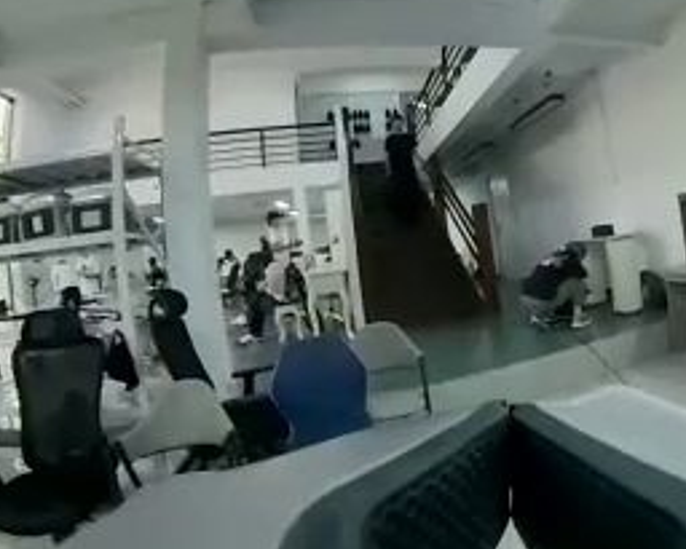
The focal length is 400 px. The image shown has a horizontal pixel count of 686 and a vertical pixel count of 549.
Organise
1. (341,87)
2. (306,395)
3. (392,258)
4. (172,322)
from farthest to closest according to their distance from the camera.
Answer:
(341,87) → (392,258) → (172,322) → (306,395)

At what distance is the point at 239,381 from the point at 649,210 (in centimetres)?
352.3

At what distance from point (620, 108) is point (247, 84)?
587.6cm

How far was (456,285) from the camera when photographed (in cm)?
477.5

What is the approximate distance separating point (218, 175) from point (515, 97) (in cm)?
478.4

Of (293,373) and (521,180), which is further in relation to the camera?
(521,180)

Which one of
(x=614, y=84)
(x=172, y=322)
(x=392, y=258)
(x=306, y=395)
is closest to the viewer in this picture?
(x=306, y=395)

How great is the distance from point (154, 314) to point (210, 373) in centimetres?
56.8

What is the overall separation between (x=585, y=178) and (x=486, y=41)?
2148mm

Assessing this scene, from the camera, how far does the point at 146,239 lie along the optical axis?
7.591 feet

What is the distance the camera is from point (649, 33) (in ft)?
7.26

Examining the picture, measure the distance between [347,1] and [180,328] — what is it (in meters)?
2.18

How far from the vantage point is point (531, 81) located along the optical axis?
3605 mm

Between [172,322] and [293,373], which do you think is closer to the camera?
[293,373]

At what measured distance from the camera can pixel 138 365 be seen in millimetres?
1990

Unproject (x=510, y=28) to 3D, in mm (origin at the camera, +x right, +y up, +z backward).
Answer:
(1069, 1737, -2328)

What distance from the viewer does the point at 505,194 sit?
5.38 meters

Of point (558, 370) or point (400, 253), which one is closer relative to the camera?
point (558, 370)

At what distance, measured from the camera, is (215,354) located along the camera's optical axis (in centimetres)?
250.7

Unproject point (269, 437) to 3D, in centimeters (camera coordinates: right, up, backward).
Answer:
(-38.0, -78.7, -204.0)

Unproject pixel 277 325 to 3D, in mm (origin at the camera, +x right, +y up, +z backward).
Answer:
(-759, -584, -4926)

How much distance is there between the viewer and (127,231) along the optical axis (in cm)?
217.9

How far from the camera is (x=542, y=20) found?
223.5 cm
